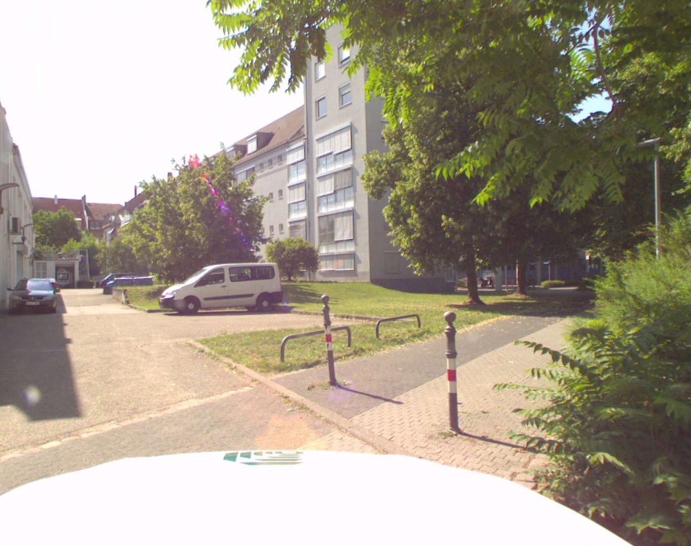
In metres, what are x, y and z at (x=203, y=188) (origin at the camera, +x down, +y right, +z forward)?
(-5.40, -9.26, 30.44)

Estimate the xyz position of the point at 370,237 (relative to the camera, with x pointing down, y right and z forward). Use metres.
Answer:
(-2.45, 1.46, 34.94)

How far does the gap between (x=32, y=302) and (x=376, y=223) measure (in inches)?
917

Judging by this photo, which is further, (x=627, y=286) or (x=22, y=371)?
(x=22, y=371)

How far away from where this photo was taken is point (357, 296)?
2675 centimetres

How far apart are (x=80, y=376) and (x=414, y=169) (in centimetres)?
1460

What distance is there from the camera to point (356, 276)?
118 ft

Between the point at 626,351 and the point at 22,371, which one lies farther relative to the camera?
the point at 22,371

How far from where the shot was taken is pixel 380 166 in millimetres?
20674

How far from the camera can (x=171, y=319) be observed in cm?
1538

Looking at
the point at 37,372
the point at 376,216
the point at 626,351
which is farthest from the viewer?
the point at 376,216

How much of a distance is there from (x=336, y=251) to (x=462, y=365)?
30.7m

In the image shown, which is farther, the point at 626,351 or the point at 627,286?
the point at 627,286

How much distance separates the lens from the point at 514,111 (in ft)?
14.2

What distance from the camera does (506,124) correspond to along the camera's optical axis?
397 centimetres

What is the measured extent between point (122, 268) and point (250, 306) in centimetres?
5916

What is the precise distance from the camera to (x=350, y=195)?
36.9 meters

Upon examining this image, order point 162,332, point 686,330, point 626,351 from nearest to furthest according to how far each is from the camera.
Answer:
point 686,330 → point 626,351 → point 162,332

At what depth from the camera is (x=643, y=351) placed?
3.60 metres

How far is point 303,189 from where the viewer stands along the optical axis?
40.9m

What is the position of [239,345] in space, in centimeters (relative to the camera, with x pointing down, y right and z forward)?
(130, -197, 880)

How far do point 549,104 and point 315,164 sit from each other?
3689cm

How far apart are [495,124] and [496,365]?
4.19 meters
